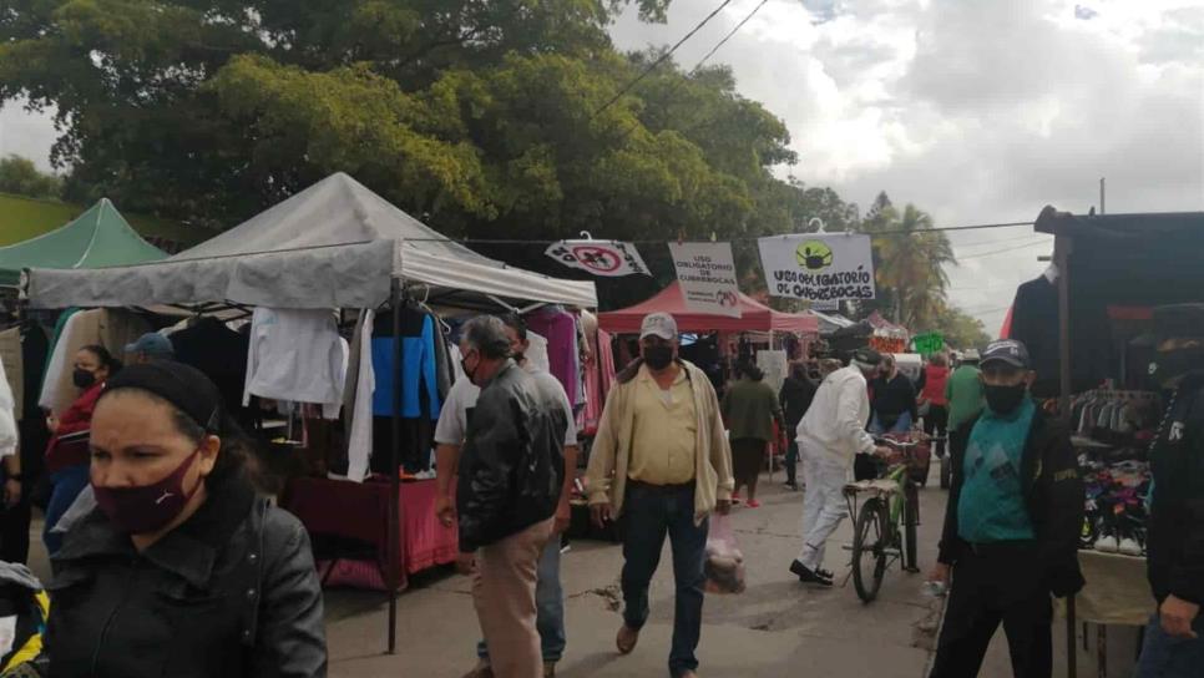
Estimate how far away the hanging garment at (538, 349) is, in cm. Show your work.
Edge pixels: (535, 332), (538, 370)
Physical size ≈ 30.6 cm
Size in the image = √((538 − 535)² + (370 − 332)²) = 38 px
Focal length ≈ 890 px
Distance = focal length × physical size ÷ size in the image = 890 × 30.6 ÷ 38 = 716.7 cm
